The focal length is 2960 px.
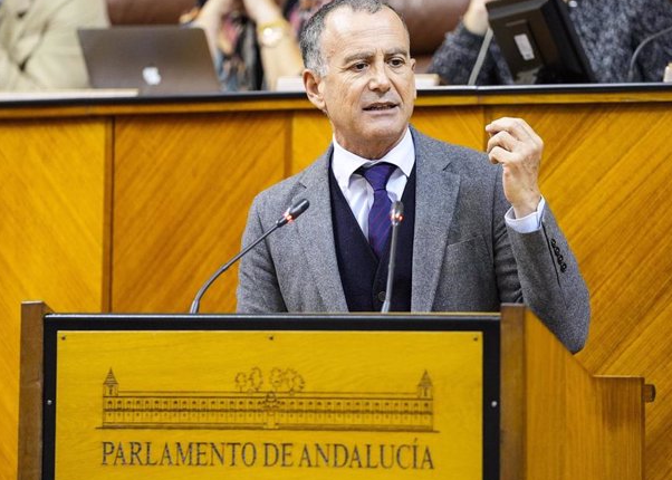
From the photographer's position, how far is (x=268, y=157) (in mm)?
6262

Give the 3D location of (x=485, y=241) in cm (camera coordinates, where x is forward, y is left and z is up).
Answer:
(489, -25, 0)

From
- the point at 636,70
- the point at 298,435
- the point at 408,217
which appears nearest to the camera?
the point at 298,435

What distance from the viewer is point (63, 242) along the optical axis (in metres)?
6.33

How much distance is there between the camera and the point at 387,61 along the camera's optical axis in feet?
16.2

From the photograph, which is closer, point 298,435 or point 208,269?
point 298,435

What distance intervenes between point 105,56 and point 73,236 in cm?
103

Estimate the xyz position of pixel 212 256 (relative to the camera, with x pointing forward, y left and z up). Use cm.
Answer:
(628, 26, -3)

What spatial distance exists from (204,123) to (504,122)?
212 cm

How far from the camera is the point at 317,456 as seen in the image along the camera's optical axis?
3688mm

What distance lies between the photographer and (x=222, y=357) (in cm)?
375

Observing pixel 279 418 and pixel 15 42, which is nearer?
pixel 279 418

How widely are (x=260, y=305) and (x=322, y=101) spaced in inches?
15.9

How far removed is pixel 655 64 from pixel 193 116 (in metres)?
1.18

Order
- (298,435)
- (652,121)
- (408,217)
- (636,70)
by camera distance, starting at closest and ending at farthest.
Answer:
(298,435) → (408,217) → (652,121) → (636,70)

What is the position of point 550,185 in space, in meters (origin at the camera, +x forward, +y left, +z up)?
(5.87, -0.43, 0.11)

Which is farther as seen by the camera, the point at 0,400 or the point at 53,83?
the point at 53,83

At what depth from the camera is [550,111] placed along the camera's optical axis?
5.94 meters

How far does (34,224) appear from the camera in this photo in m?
6.38

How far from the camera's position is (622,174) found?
581 centimetres

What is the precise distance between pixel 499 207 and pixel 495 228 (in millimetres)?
37

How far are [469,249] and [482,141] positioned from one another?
3.88 ft

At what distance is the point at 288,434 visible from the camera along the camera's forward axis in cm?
371
